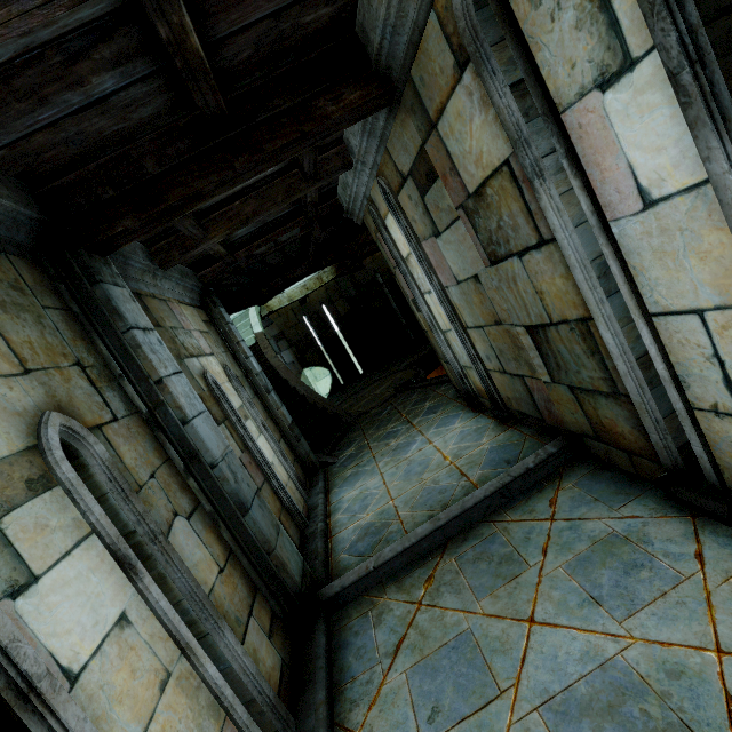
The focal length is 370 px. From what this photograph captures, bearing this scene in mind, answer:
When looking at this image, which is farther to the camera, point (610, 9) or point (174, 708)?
point (174, 708)

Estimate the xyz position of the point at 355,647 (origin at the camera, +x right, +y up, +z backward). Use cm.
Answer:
(-9, -230, -298)

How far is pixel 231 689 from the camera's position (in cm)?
231

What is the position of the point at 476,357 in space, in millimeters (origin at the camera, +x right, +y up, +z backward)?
(1494, 116, -4953)

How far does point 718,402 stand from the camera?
2027 mm

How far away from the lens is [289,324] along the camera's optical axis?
15.1m

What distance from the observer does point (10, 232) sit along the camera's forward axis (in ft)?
8.18

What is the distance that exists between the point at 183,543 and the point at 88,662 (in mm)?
974

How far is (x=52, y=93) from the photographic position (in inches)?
87.5

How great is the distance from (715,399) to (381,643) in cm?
284

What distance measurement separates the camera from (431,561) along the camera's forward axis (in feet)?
11.3

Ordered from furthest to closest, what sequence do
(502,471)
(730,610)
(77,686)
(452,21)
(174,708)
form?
(502,471) > (452,21) > (730,610) > (174,708) > (77,686)

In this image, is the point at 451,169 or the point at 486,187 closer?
the point at 486,187

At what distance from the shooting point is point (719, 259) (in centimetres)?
164

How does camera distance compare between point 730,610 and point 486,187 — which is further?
point 486,187

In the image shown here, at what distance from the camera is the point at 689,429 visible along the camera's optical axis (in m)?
2.26

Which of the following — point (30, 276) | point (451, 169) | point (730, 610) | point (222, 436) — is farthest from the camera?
point (222, 436)

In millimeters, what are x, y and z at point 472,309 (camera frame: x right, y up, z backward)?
(1269, 672, -4344)

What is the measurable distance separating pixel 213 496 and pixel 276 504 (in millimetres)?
1539

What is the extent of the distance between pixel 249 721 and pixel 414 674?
109 centimetres

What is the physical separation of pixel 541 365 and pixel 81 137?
420 cm

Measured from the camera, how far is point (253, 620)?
2.76 m

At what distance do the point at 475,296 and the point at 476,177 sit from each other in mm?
1422
